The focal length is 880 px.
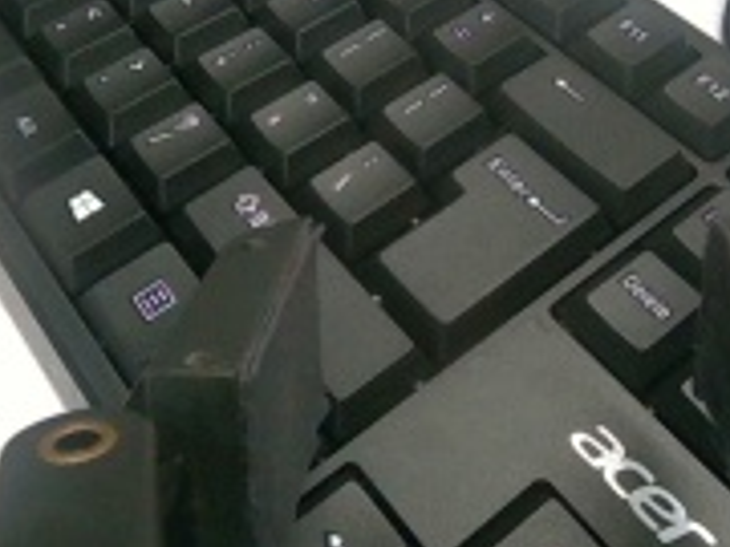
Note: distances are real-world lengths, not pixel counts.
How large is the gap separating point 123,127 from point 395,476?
0.081 meters

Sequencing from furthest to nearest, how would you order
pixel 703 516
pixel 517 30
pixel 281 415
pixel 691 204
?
pixel 517 30 > pixel 691 204 > pixel 703 516 > pixel 281 415

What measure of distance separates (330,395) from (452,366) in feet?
0.061

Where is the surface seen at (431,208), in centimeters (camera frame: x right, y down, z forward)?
(1.2, -1.1, 14.9)

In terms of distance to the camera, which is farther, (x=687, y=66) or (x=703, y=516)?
(x=687, y=66)

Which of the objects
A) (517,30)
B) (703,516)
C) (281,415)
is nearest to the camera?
(281,415)

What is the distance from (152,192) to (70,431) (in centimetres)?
8.8

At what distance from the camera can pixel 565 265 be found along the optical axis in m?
0.139

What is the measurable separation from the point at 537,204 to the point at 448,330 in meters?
0.027

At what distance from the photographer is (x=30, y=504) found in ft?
0.207

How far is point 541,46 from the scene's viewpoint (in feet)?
0.537

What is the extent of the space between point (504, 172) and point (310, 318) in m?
0.064

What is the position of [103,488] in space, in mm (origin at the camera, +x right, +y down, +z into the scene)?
(-18, 15, 64)

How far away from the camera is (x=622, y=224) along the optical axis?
141 millimetres

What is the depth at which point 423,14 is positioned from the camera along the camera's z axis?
16.8 centimetres

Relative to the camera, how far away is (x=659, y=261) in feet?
0.438

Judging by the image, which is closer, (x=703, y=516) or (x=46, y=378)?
(x=703, y=516)

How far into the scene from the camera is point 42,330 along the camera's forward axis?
0.145 metres

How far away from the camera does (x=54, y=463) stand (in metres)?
0.067

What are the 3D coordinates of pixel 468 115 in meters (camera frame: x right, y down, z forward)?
(0.018, -0.028, 0.152)

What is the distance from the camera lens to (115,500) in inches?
2.48

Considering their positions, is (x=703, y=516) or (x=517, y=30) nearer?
(x=703, y=516)

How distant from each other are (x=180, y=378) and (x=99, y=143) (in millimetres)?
105
